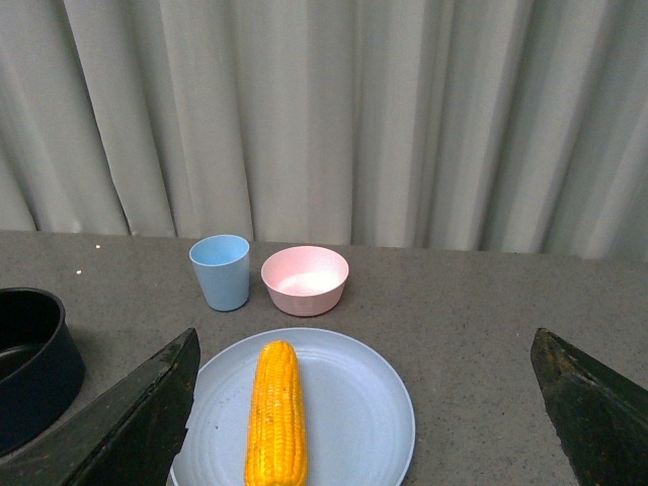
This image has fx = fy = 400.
> Does the end effector need a leftward or rightward shift to align with the corn @ (277, 455)?
left
> How far ahead of your fingertips is the corn @ (277, 455), counting only the way the gripper faces (mm)? Leave out the unit.
115
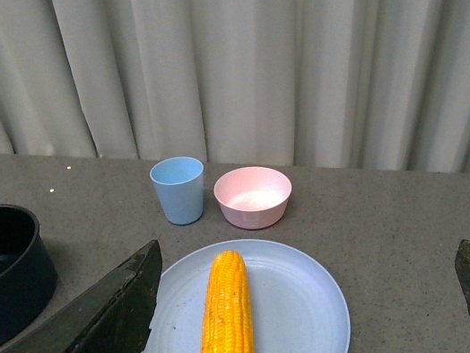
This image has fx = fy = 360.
> Does the end effector need a leftward or rightward shift to align with the corn @ (227, 348)?
left
> How far ahead of your fingertips is the corn @ (227, 348), counting only the way the gripper faces (mm)? Leave out the unit.
118
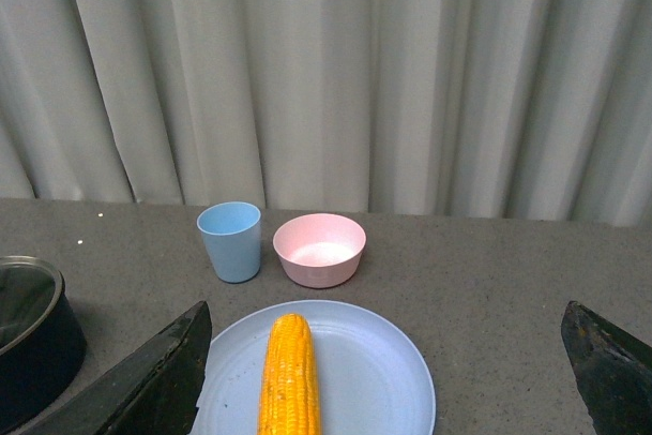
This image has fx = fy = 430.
> Does the end effector need a leftward or rightward shift to align with the corn @ (289, 430)?
left
> How far ahead of your fingertips is the corn @ (289, 430), counting only the way the gripper faces (mm)? Leave out the unit.
119
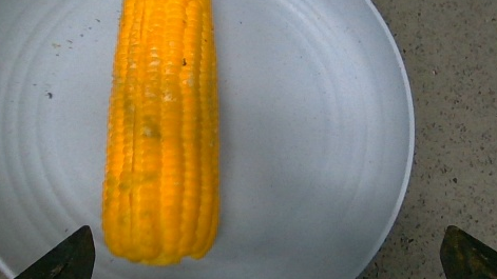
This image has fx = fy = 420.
> Does the end effector need a leftward or rightward shift to align with the corn @ (159, 185)?
left
> How far ahead of your fingertips is the corn @ (159, 185), counting only the way the gripper faces (mm)? Leave out the unit.
58
